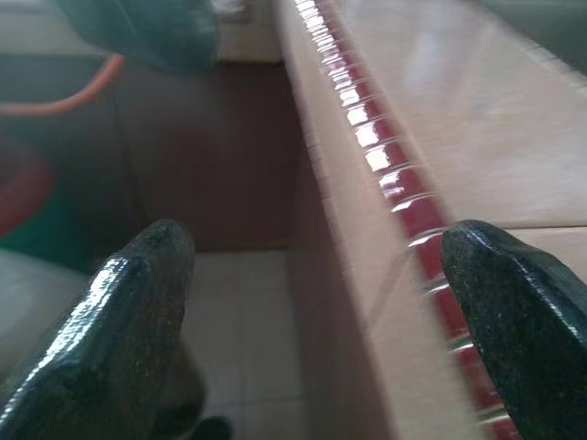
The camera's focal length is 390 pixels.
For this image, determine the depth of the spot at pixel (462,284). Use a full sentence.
Relative to the camera, the spot at pixel (462,284) sits at a depth of 4 in.
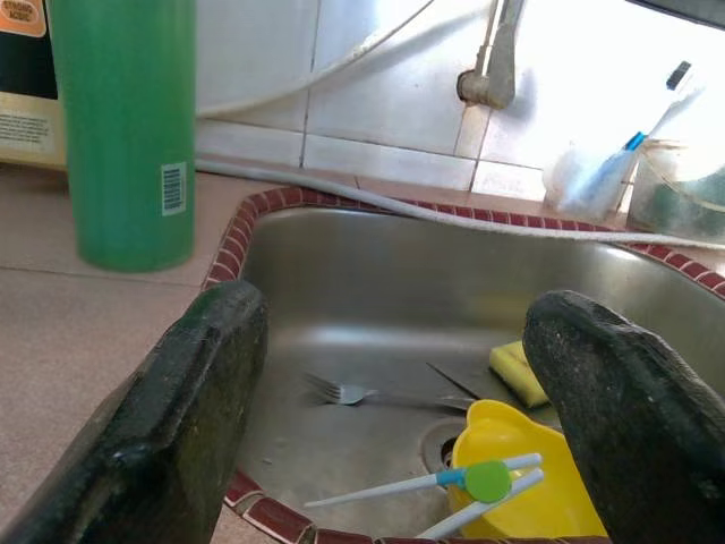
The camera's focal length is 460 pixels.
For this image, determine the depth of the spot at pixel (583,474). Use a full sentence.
Relative to the camera, the spot at pixel (583,474) sits at a depth of 3 in.
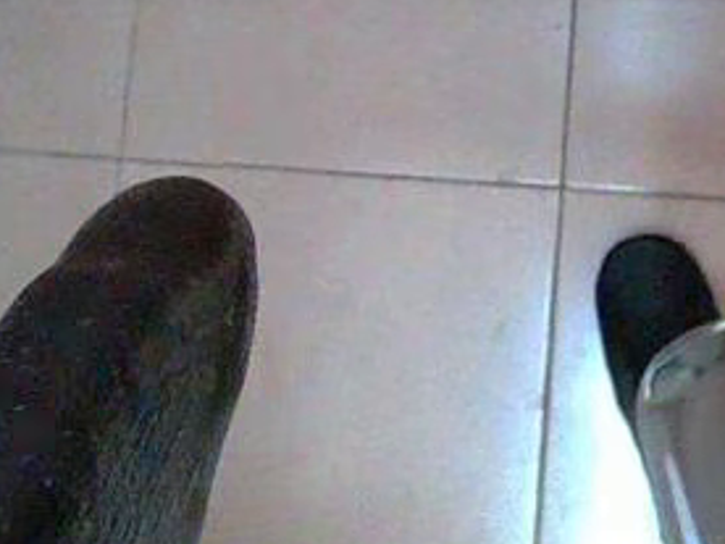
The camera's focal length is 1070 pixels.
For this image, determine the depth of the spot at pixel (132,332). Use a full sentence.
Relative to the camera, the spot at pixel (132,332) sits at a depth of 3 in.
